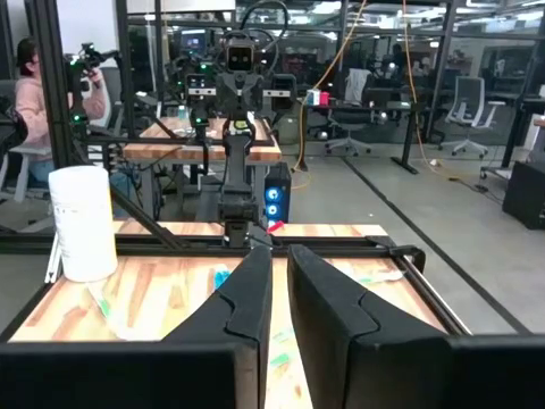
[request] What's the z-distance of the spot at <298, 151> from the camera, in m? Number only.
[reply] 4.62
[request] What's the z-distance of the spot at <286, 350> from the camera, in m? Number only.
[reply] 0.58
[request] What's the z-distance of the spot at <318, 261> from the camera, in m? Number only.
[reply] 0.10
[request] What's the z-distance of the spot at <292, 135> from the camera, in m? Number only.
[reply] 4.63
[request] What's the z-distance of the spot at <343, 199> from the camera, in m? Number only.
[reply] 3.39
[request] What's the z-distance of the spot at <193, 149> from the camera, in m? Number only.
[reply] 1.74
